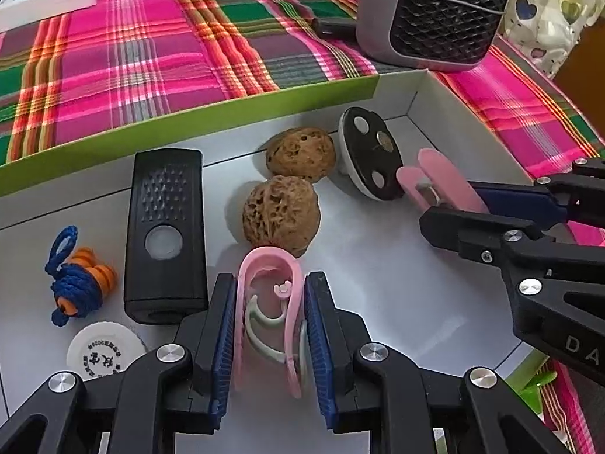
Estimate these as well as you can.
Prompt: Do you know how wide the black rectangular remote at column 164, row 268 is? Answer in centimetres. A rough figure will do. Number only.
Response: 3

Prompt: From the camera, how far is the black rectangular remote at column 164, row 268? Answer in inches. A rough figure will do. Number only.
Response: 4

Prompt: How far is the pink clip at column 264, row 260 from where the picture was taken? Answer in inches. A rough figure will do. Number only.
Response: 5

